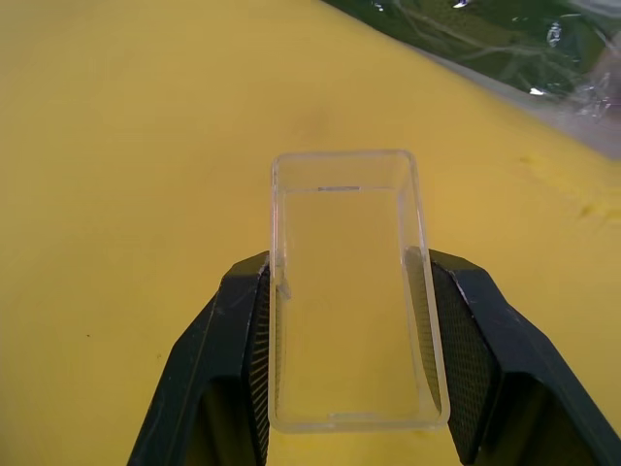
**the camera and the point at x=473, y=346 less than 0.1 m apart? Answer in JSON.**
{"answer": true}

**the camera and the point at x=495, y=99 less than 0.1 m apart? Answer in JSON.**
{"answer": false}

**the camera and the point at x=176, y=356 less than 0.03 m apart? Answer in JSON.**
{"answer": false}

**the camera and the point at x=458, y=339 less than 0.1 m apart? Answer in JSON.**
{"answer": true}

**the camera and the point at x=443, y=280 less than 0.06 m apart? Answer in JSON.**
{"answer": false}

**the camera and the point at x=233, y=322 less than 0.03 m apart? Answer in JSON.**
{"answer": false}

